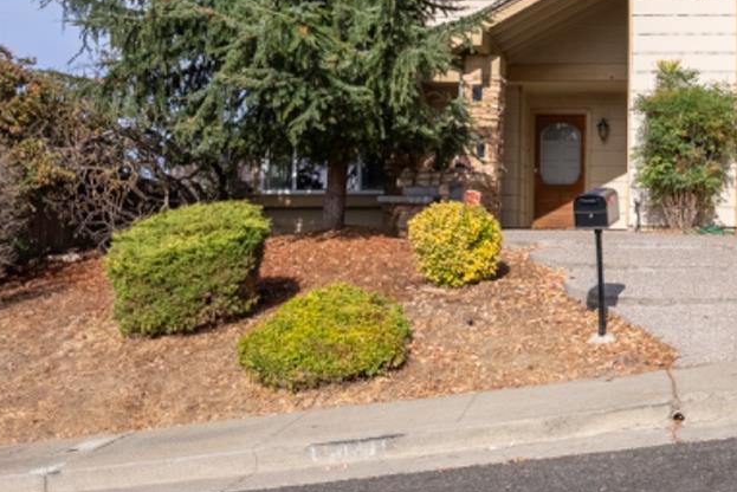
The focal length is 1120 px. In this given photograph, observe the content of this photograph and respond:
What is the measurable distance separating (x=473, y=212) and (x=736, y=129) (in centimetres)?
544

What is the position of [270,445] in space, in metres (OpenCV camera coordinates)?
(-0.60, 1.28, 7.73)

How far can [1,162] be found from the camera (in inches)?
468

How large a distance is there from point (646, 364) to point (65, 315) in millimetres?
5928

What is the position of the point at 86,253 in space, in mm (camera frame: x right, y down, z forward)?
(-3334, 47, 14525)

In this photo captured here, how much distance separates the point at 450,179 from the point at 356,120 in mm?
3318

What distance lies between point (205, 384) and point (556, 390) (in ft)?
9.75

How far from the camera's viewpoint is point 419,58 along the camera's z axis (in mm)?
12540

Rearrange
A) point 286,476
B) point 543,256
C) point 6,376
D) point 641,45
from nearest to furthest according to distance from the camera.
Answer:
point 286,476 → point 6,376 → point 543,256 → point 641,45

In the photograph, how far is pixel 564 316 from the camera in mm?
9753

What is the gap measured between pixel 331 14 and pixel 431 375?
16.7ft

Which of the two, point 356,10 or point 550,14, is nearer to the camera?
point 356,10

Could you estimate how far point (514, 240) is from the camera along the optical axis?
1342cm

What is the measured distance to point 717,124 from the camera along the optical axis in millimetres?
14403

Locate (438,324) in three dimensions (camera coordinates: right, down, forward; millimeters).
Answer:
(615, 668, 9841)

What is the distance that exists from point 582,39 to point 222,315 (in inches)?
340

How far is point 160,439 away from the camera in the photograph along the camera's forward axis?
845cm

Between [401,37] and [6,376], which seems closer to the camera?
[6,376]

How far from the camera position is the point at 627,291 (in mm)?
10498

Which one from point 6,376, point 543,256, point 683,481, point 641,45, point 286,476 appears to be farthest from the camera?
point 641,45

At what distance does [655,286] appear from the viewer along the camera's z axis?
10.7 m

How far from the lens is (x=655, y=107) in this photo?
14745 millimetres

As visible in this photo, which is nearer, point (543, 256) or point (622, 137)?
point (543, 256)
